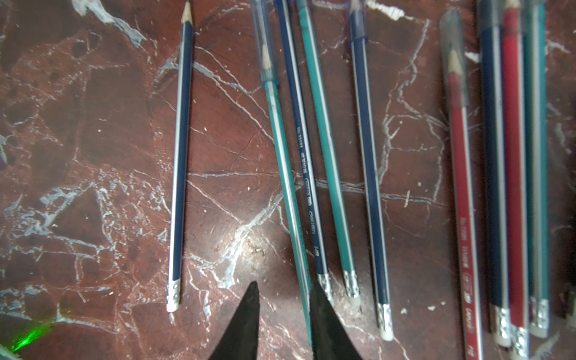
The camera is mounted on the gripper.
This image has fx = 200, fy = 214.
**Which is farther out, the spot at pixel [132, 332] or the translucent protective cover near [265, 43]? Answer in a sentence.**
When the spot at pixel [132, 332] and the translucent protective cover near [265, 43] are compared by camera distance, the farther is the spot at pixel [132, 332].

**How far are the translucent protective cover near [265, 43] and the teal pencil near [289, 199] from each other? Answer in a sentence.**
Between the translucent protective cover near [265, 43] and the teal pencil near [289, 199], the distance is 86 mm.

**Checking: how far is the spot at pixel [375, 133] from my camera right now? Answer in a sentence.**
The distance from the camera to the spot at pixel [375, 133] is 117 mm.

